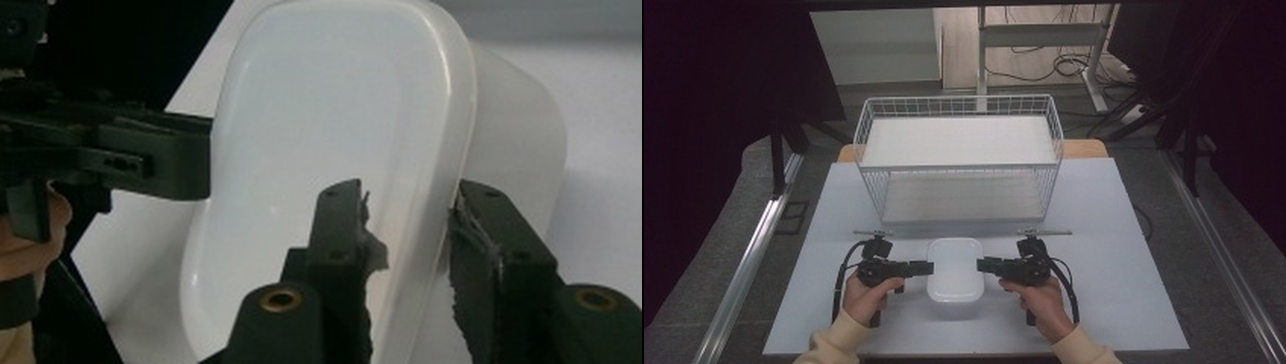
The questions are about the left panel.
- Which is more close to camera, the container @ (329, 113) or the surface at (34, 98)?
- the container @ (329, 113)
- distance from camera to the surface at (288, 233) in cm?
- 14.8 centimetres
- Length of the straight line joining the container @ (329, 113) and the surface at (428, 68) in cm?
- 4.5 centimetres
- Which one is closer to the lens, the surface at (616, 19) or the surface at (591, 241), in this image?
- the surface at (591, 241)
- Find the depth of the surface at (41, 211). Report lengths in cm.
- 18.4 centimetres
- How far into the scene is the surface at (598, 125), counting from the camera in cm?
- 16.6 centimetres
